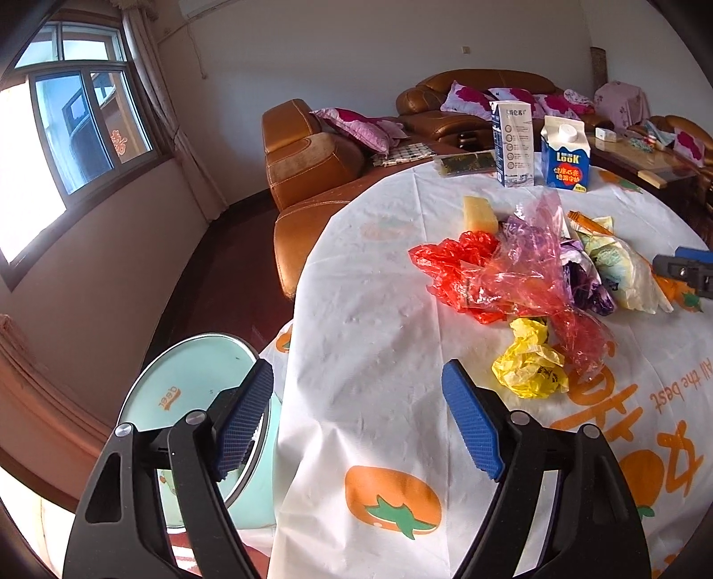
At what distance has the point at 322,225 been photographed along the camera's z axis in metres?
0.903

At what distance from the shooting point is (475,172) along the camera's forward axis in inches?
15.47

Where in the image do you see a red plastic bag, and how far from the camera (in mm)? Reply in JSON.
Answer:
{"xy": [450, 263], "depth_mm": 198}

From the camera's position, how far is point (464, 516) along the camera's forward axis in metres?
0.096

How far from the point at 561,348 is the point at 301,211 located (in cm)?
99.4

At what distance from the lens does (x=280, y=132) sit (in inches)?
47.96

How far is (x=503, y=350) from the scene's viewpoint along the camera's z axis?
17.2cm

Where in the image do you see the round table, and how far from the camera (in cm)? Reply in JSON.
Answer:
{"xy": [369, 338], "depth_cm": 20.1}

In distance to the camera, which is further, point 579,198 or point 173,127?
point 173,127

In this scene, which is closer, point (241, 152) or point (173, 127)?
point (173, 127)

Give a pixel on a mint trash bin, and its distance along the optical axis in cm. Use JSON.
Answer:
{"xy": [195, 392], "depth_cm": 31.1}

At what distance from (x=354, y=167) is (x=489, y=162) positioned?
899 millimetres

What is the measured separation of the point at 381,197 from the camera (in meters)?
0.384

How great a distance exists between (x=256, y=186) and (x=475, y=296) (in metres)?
2.712

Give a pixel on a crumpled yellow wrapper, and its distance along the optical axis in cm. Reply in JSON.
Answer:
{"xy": [530, 361], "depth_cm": 12.5}

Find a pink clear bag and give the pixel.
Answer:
(530, 263)

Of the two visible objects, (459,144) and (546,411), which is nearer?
(546,411)

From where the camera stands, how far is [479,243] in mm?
212

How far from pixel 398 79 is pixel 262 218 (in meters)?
1.883

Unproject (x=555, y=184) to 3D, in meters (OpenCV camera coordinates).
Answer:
(0.309, -0.168, 0.320)

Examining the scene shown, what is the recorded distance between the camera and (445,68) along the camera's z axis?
6.535ft

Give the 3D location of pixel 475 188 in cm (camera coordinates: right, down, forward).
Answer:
(17.4, -15.3, 35.8)
